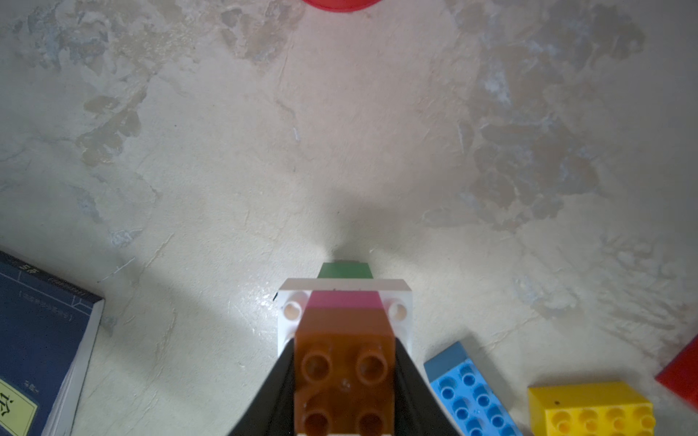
<question>So how far away from us is the brown brick at (344,373) in this picture?
(A) 5.6 centimeters (B) 8.4 centimeters (C) 3.8 centimeters</question>
<answer>(B) 8.4 centimeters</answer>
<question>Could you estimate how far the spot at (250,19) is from the camera?
(A) 24.7 centimeters (B) 8.9 centimeters (C) 17.6 centimeters (D) 12.5 centimeters</question>
<answer>(C) 17.6 centimeters</answer>
<question>Depth to the spot at (503,408), please.
(A) 16.4 centimeters (B) 11.1 centimeters (C) 24.2 centimeters</question>
<answer>(A) 16.4 centimeters</answer>
<question>Give the depth of the spot at (506,315) relative to the camera.
(A) 4.9 centimeters (B) 17.7 centimeters (C) 9.3 centimeters</question>
<answer>(B) 17.7 centimeters</answer>
<question>Is the spot at (584,157) in excess of 9 centimeters from the lens?
(A) Yes (B) No</question>
<answer>(A) Yes</answer>
<question>Give an estimate of the distance between the spot at (506,315) and the spot at (63,208).
(A) 123.1 centimeters (B) 66.1 centimeters (C) 35.5 centimeters</question>
<answer>(C) 35.5 centimeters</answer>
